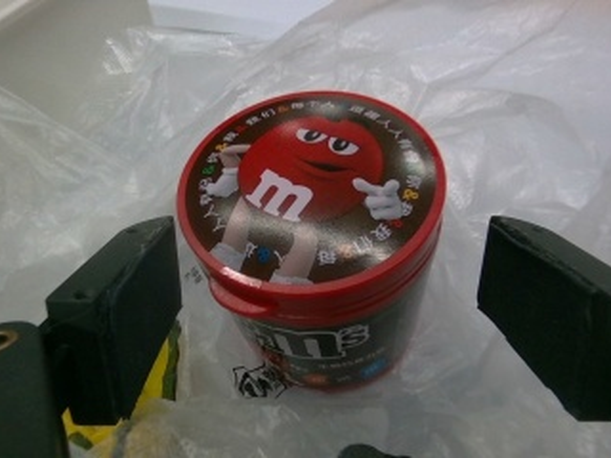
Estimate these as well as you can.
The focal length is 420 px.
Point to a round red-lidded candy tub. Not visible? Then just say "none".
(312, 239)

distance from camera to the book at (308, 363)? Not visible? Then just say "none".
none

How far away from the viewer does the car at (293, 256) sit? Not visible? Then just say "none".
none

